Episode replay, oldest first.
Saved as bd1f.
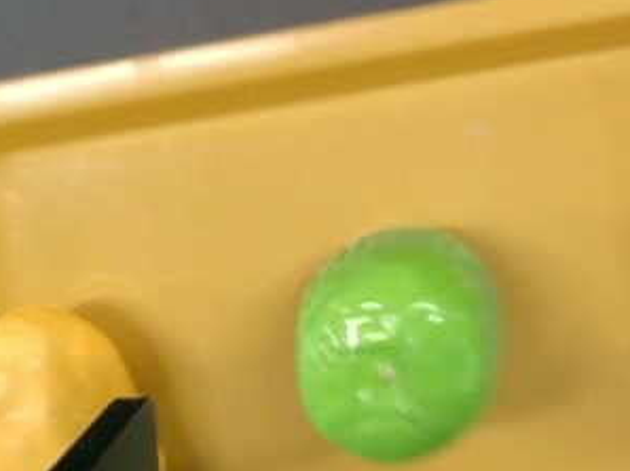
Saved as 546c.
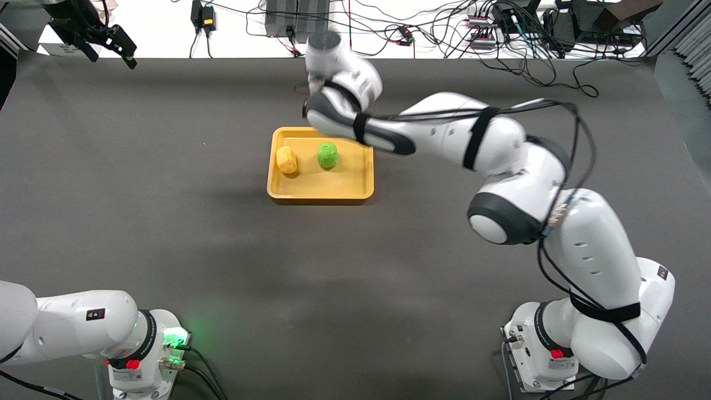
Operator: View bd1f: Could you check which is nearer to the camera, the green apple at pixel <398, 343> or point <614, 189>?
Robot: green apple at pixel <398, 343>
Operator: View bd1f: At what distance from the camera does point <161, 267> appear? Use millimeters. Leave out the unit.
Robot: 329
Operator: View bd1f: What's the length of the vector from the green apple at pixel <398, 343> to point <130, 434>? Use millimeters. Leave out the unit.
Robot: 104
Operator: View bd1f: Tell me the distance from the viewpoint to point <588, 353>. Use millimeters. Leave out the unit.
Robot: 303
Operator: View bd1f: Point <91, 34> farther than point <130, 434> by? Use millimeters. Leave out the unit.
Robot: 172
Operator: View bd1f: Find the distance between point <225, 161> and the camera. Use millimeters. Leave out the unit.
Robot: 319
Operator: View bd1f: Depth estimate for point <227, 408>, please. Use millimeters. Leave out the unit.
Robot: 332
